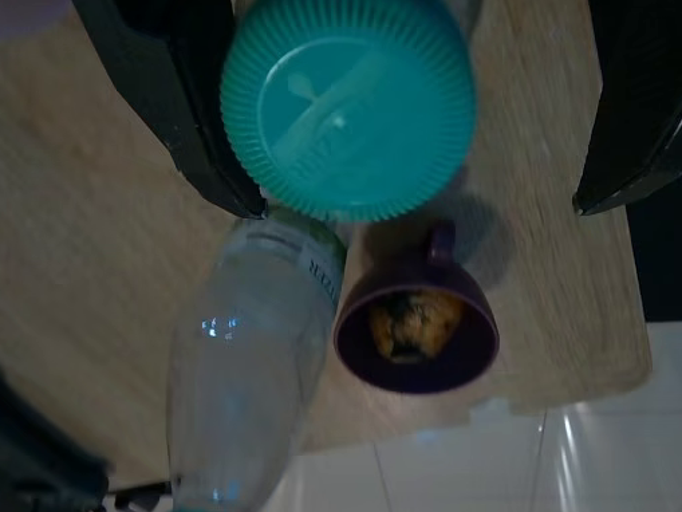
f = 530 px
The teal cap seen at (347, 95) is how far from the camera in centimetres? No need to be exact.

7 cm

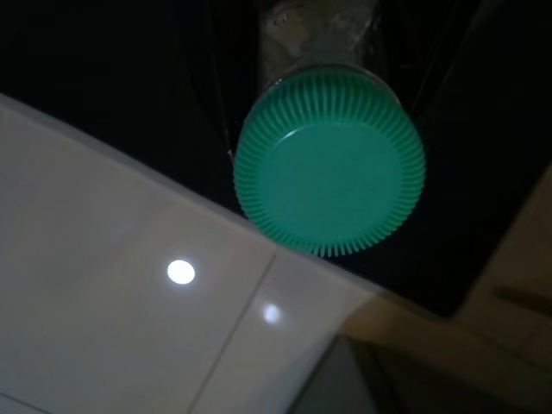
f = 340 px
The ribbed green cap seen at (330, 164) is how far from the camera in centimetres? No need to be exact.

6 cm

